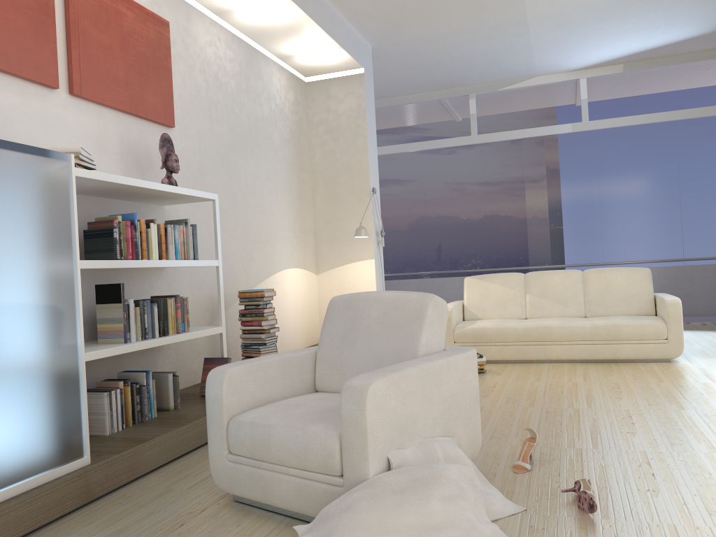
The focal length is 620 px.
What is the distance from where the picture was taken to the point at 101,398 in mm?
3310

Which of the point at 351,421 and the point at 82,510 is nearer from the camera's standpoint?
the point at 351,421

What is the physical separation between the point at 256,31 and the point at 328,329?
12.3 ft

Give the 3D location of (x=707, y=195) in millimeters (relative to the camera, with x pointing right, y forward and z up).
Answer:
(4615, 8176, 963)

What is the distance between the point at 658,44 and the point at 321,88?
4.27m

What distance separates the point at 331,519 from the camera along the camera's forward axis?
204cm

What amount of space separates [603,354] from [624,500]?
3.42 meters

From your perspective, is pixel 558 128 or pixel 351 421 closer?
pixel 351 421

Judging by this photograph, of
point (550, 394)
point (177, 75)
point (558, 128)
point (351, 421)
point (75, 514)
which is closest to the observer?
point (351, 421)

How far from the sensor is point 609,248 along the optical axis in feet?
28.1

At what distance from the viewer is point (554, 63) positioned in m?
8.25

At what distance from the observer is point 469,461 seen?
2582 millimetres

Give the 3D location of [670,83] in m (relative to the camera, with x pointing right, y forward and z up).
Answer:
(4.65, 9.24, 2.76)

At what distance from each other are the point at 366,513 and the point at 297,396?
1.06m

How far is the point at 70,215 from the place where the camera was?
2758mm

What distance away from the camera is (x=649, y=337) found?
552 cm

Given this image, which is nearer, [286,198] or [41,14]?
[41,14]

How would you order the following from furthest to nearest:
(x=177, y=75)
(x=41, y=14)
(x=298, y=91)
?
(x=298, y=91), (x=177, y=75), (x=41, y=14)

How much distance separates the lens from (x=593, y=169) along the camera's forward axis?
8.62 m

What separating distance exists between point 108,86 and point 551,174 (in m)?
6.49

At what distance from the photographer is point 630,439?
10.7ft

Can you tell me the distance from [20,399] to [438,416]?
5.48 feet

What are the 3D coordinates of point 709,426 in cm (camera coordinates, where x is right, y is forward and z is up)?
(193, 341, -87)
